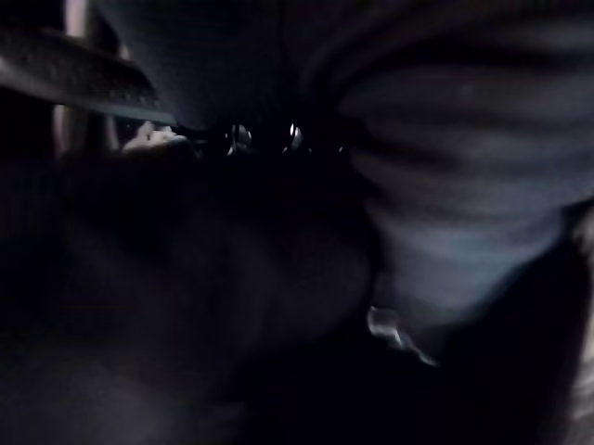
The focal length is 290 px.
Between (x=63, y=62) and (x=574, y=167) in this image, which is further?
(x=63, y=62)

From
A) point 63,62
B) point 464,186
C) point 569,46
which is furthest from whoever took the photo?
point 63,62

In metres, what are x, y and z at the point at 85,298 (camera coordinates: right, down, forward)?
(-0.045, 0.012, 0.060)

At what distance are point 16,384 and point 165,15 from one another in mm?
85

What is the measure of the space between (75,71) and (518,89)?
12.0cm

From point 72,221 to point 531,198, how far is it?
9.8cm

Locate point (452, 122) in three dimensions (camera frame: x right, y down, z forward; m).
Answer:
(0.030, -0.023, 0.058)

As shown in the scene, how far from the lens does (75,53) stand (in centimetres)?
9.2

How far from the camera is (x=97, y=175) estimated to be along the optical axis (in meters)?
0.065

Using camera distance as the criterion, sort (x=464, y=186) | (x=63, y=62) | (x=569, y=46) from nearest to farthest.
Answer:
1. (x=569, y=46)
2. (x=464, y=186)
3. (x=63, y=62)

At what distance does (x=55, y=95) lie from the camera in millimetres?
92

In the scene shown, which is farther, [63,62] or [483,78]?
[63,62]

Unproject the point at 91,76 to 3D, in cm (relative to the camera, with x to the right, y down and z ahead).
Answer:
(-6.8, -5.2, 9.3)

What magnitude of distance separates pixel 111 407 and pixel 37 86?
0.141 meters

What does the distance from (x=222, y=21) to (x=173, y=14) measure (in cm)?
1.8

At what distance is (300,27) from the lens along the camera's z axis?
0.060 metres

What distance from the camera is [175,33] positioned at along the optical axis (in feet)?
0.205

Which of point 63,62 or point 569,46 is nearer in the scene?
point 569,46

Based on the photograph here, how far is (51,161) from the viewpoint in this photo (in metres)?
0.063

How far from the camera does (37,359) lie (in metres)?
0.054

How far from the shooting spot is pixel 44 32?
9.2cm

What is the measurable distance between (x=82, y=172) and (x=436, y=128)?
0.252ft

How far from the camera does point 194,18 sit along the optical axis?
0.067 meters
